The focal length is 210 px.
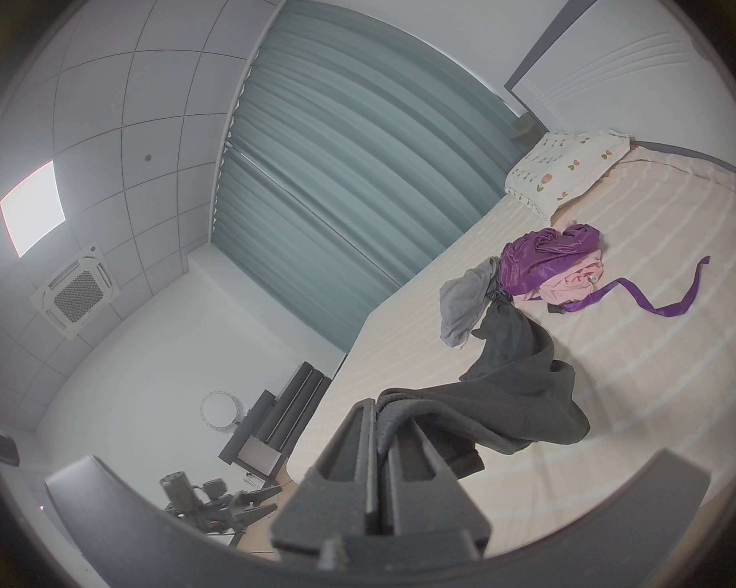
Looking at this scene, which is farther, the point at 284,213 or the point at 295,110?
the point at 284,213

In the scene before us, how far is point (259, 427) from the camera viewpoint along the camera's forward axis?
6.669ft

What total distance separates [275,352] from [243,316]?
0.710 meters

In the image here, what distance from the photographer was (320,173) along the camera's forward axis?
1653mm

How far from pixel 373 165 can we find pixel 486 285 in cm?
137.7

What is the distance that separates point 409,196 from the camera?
1530 millimetres

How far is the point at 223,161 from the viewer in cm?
188.0

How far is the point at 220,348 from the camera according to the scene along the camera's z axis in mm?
2461

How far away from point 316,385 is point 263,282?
64.90 inches

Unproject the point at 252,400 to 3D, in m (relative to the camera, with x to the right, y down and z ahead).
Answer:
(-1.541, 1.407, 2.356)

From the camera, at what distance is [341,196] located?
1718 mm

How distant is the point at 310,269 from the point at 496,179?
2020mm

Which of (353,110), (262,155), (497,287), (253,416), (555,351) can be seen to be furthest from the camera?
(253,416)

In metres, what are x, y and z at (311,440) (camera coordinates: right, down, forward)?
(-0.311, 0.793, 0.957)

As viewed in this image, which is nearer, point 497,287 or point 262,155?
point 497,287

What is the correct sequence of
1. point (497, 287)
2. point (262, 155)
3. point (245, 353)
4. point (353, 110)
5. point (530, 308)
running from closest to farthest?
point (530, 308) → point (497, 287) → point (353, 110) → point (262, 155) → point (245, 353)

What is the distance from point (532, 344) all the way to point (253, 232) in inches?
110.20

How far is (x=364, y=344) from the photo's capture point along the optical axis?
1425 mm

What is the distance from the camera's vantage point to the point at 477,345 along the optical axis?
520mm

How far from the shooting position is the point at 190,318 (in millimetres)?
2405

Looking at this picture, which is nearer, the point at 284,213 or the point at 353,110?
the point at 353,110

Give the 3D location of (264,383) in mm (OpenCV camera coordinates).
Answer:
(-1440, 1233, 2550)

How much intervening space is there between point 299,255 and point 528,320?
226.3 centimetres
